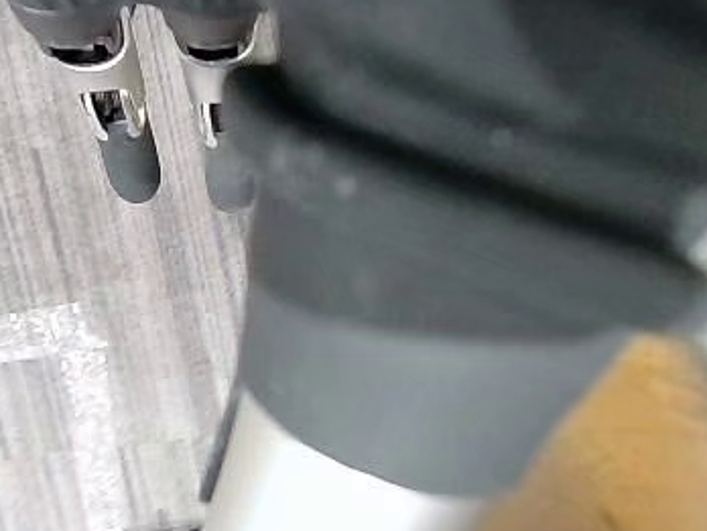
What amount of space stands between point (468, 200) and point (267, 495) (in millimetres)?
34

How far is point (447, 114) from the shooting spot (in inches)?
2.00

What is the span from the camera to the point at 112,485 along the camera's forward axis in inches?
25.13

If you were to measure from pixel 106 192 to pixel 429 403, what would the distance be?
0.612 m

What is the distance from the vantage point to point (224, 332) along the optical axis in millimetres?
615

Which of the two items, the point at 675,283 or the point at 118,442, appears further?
the point at 118,442

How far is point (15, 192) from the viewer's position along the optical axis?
607mm

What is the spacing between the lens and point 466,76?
50 millimetres

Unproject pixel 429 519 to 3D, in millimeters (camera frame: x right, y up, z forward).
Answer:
(7, -24, 59)

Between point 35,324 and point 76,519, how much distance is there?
226 mm

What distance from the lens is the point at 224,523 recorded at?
0.064 metres

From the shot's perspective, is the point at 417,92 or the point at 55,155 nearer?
the point at 417,92

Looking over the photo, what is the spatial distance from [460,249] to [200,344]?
0.595 meters

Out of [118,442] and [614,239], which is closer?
[614,239]

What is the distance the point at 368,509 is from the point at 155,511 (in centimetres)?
66.8

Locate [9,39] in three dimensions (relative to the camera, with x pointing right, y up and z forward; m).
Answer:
(-0.339, 0.223, 0.581)

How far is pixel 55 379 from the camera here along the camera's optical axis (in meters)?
0.628

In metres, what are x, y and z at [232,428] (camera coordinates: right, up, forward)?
(-0.013, -0.018, 0.065)

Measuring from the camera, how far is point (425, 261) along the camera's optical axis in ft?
0.168

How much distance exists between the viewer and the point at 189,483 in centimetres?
63.4

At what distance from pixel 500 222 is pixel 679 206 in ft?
0.051
